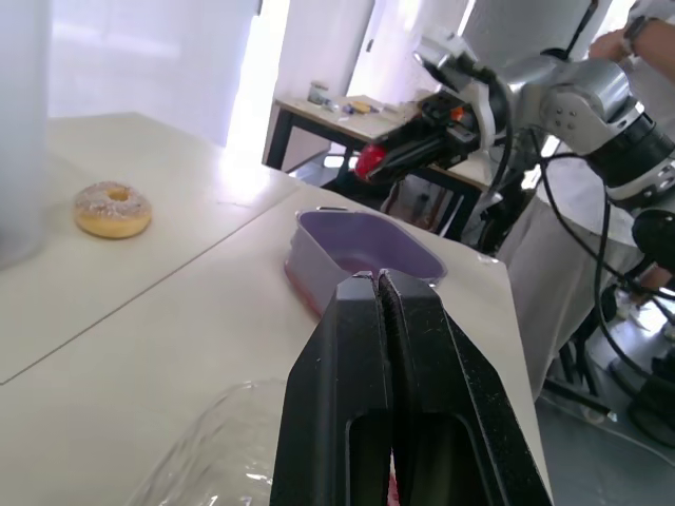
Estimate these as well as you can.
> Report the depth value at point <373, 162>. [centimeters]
About 40.4cm
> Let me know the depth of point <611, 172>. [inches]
About 14.1in
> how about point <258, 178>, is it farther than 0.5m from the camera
Yes
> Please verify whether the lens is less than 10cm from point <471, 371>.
Yes
